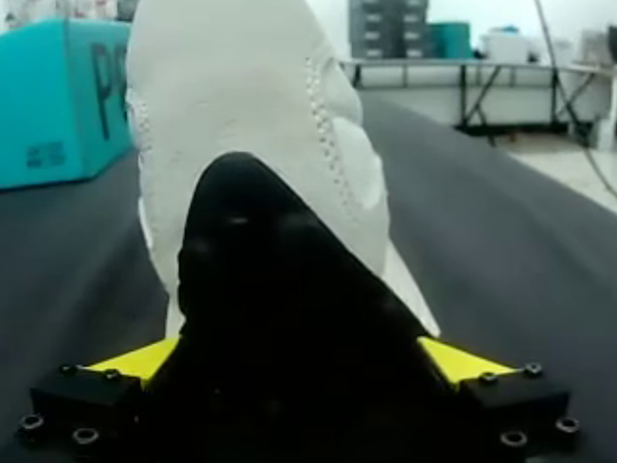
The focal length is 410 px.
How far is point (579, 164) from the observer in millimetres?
2623

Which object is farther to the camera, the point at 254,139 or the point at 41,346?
the point at 41,346

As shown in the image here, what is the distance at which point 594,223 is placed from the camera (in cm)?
20.7

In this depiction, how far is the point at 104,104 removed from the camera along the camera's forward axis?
378 mm

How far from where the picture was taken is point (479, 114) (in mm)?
3273

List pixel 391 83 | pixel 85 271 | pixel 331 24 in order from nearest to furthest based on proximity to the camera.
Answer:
pixel 85 271
pixel 331 24
pixel 391 83

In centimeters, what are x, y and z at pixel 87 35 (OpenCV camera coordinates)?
(-22.2, -19.0, 32.7)

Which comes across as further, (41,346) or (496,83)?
(496,83)

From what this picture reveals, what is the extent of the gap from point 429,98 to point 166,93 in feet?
11.443

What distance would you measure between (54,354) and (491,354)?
6.47 inches

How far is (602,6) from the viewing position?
280.9 cm

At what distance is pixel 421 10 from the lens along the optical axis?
245.9cm

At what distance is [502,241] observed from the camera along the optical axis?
0.200 m

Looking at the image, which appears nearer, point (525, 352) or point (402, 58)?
point (525, 352)

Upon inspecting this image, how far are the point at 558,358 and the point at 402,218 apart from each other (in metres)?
0.132

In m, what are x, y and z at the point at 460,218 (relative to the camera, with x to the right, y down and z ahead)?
(0.091, -0.007, 0.231)

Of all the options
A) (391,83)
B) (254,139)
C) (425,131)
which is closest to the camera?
(254,139)

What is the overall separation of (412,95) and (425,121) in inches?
117.92

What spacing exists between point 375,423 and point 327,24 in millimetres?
3117

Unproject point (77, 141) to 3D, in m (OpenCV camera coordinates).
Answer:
(-0.216, -0.080, 0.329)

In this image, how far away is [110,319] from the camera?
0.517ft

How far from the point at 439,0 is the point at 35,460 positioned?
3.433 meters

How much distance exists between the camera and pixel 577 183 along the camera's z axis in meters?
2.259
